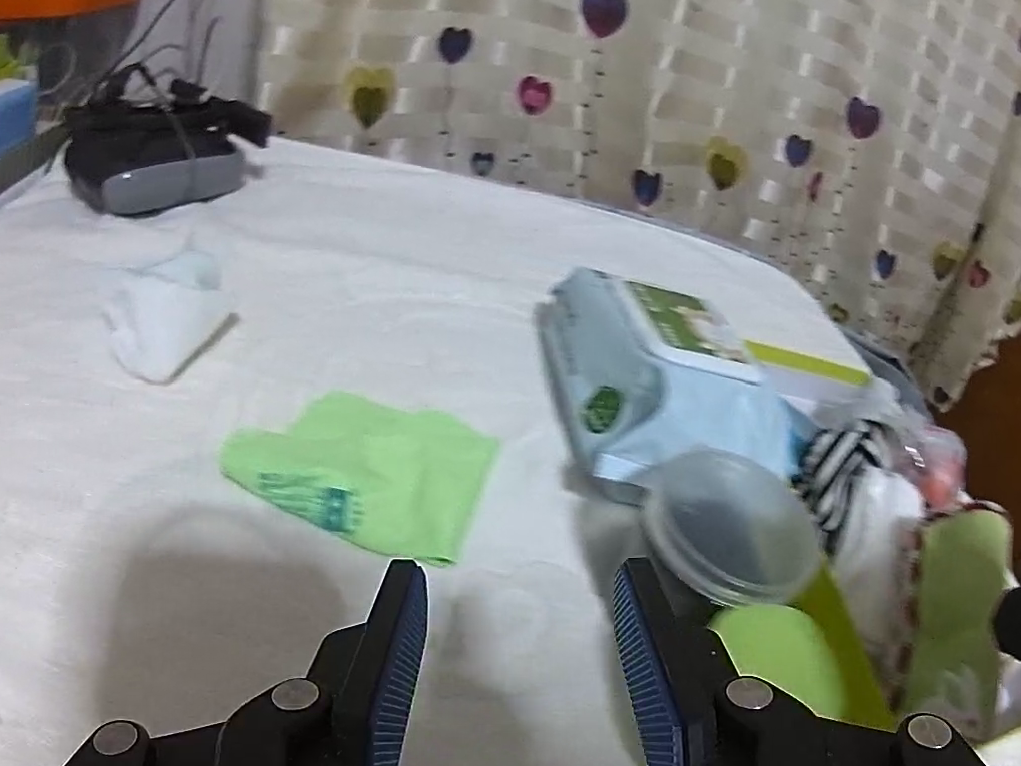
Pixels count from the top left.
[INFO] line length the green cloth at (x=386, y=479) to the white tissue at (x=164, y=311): 13.1 centimetres
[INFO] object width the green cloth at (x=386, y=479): 9.4 centimetres
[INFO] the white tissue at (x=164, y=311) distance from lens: 24.9 centimetres
